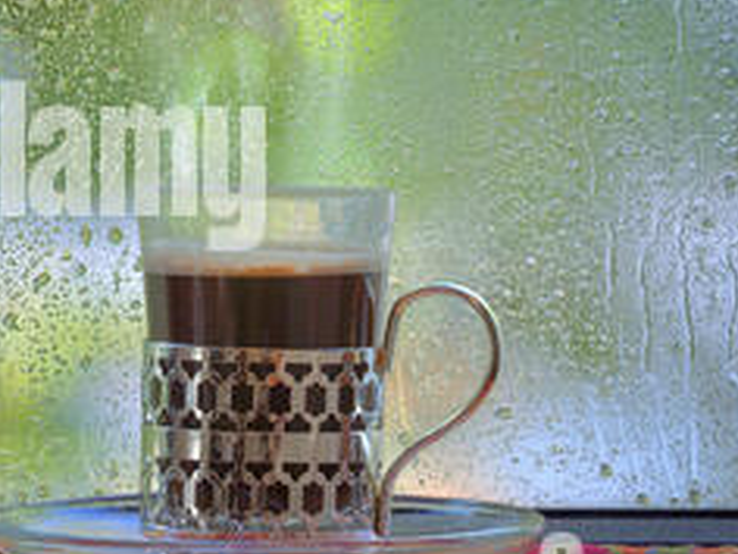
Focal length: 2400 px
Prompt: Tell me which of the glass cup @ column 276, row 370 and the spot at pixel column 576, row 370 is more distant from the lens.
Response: spot at pixel column 576, row 370

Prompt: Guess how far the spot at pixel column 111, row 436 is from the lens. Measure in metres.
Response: 0.755

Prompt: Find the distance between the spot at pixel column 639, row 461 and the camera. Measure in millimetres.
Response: 758

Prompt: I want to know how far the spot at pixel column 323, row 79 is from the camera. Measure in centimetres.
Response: 75.4

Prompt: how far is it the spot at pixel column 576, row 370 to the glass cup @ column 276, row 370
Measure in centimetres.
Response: 15.8

